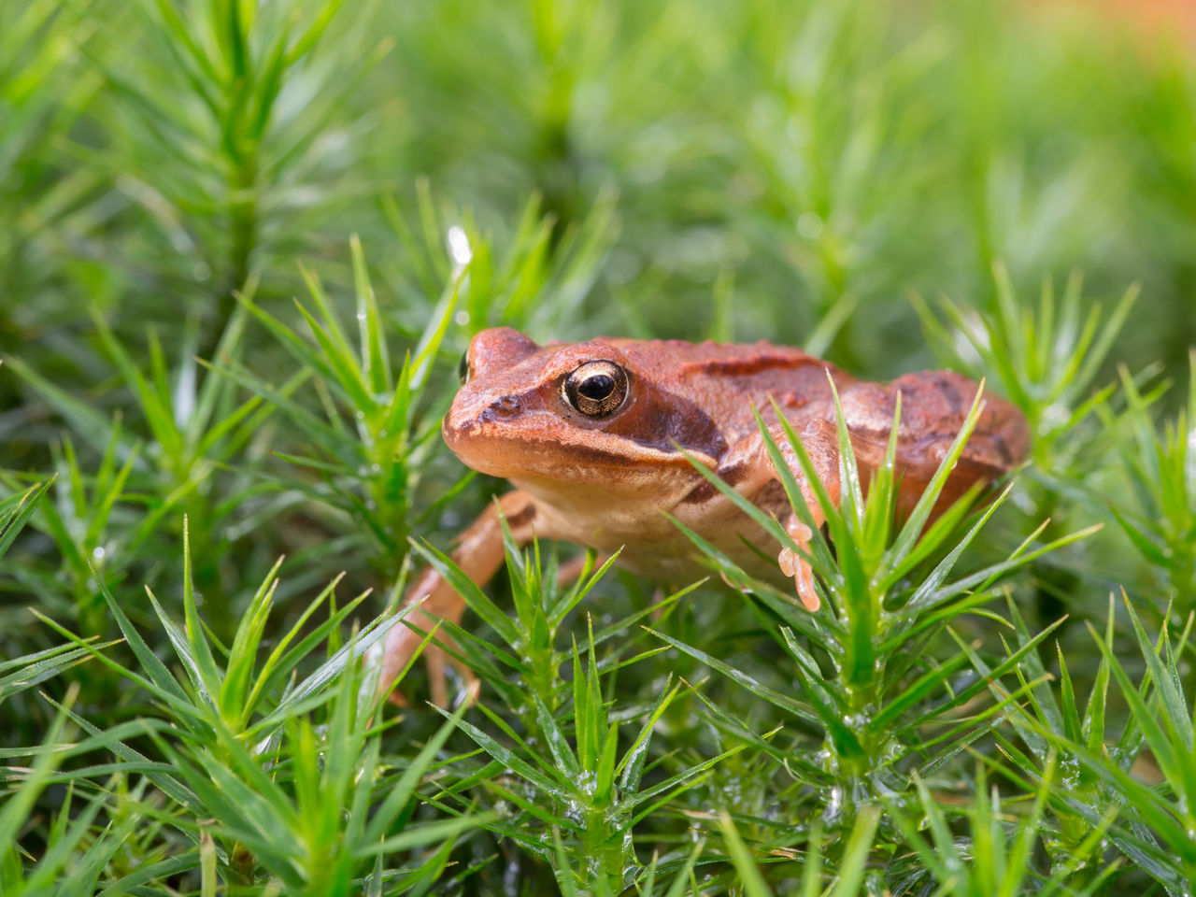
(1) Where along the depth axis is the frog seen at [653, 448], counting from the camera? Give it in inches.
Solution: 3.6
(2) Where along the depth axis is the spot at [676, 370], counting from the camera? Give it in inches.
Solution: 3.8
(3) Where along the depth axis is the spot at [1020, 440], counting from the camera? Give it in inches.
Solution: 4.0
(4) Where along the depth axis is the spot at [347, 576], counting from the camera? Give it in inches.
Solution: 4.2
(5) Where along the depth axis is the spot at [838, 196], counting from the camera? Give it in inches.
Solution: 5.1
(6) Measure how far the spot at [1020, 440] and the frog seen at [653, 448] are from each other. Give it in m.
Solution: 0.030
